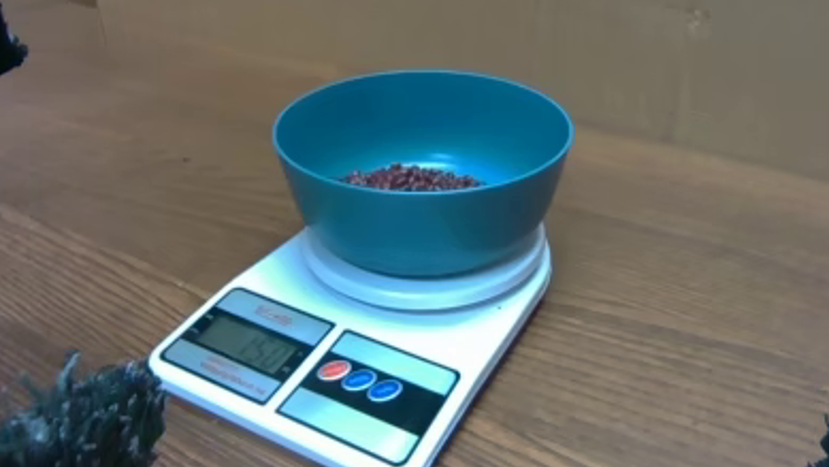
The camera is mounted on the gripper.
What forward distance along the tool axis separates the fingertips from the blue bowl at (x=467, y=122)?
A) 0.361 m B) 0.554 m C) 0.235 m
A) 0.361 m
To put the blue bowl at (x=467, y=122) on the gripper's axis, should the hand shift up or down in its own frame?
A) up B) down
B) down
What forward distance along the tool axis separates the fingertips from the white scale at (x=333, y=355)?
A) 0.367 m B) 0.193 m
B) 0.193 m
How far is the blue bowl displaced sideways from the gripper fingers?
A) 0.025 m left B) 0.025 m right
A) 0.025 m left
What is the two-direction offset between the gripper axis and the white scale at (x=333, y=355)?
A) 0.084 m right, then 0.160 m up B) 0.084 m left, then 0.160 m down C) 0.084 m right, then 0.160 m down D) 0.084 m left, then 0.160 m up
B) 0.084 m left, then 0.160 m down
